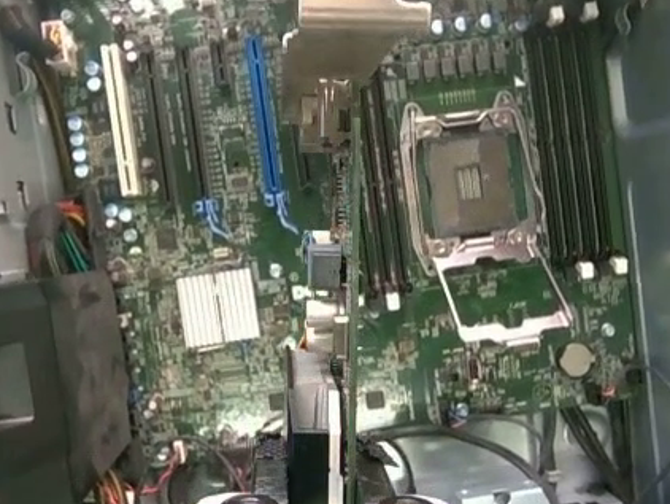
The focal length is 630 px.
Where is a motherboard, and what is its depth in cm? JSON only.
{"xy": [481, 121], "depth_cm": 37.0}
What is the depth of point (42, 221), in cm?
30.6
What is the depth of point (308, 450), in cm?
13.1
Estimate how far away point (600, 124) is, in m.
0.372
